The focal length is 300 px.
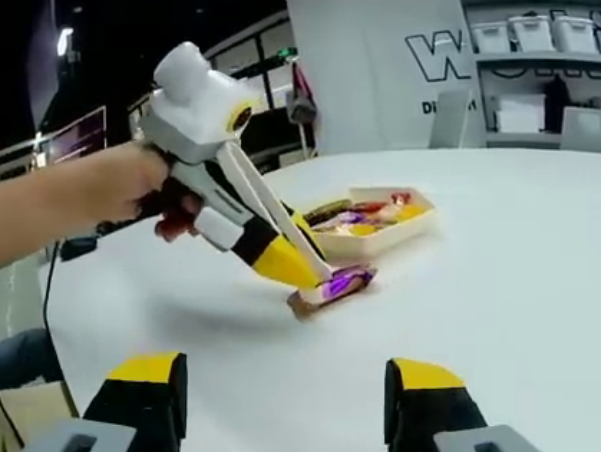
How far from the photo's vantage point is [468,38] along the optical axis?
1489 millimetres

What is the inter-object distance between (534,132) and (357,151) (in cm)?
166.7

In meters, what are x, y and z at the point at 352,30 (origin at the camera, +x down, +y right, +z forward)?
(-1.830, 0.514, 2.388)

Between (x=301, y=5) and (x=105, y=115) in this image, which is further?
(x=301, y=5)

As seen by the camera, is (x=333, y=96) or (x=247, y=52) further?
(x=247, y=52)

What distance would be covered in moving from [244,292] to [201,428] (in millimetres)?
169

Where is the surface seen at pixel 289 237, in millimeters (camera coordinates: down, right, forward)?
(10, -9, 252)

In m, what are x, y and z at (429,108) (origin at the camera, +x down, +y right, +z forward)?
(-1.040, 1.166, 2.380)

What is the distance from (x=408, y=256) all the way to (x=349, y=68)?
8.956 feet

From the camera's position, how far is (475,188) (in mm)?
497

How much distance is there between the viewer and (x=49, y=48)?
57.3 cm

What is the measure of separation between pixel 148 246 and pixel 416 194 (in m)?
0.474

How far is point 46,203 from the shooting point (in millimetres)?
186

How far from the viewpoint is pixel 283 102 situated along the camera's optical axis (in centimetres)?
358.9

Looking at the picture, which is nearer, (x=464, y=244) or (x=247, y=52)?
(x=464, y=244)

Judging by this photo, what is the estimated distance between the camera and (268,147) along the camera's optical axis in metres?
3.031

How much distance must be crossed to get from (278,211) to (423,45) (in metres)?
2.734

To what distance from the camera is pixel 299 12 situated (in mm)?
2513

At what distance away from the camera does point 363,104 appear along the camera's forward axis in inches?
103.73

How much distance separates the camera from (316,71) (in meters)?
2.698

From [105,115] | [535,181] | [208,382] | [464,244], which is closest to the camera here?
[208,382]

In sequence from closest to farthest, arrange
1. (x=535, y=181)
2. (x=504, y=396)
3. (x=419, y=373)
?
1. (x=419, y=373)
2. (x=504, y=396)
3. (x=535, y=181)

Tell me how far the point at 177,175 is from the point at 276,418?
169 mm
